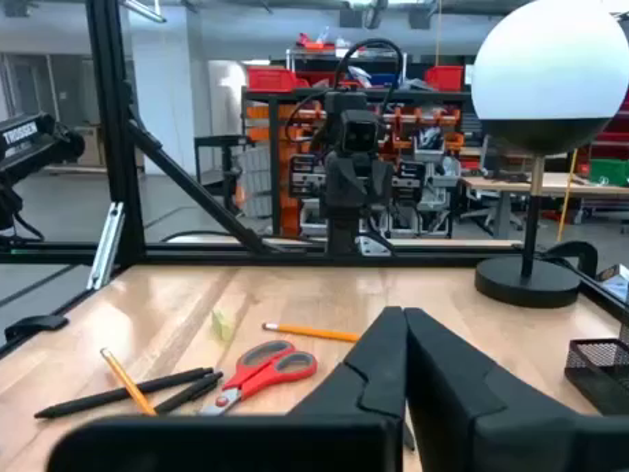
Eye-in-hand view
Query: In gripper-forward terms, how far away is the scissors at x=272, y=364 from the tips?
Result: ~28.1 cm
Query: How far must I push the gripper forward so the fingertips line up with the black pen at x=71, y=406?
Result: ~20.8 cm
Query: What left-right and up-down translation of the end effector aligns it with the pencil at x=119, y=372, leaving depth alone?
Result: Left: 23.4 cm and down: 19.6 cm
Query: What's the planar correction from the current tool axis to the scissors at x=272, y=364?
Result: Left: 9.8 cm and down: 20.9 cm
Query: What forward advance puts the fingertips level with the pencil at x=119, y=372?
Result: ~24.8 cm
Query: In which lateral direction, left or right, does the black pen at x=71, y=406 sit relative to the gripper?
Result: Left
